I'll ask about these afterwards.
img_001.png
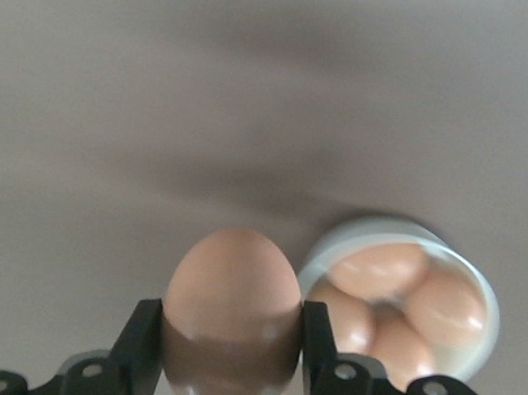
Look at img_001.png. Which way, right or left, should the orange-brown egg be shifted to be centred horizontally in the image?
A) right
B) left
B)
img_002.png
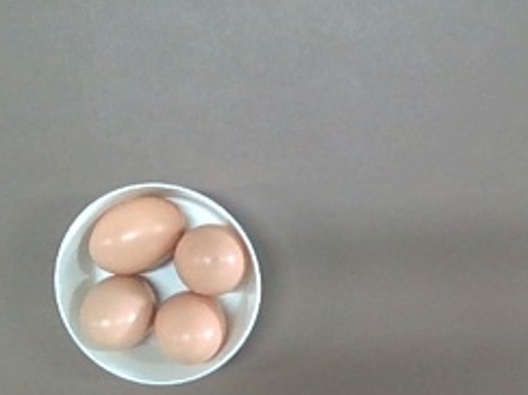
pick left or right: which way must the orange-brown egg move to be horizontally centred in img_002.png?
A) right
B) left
A)
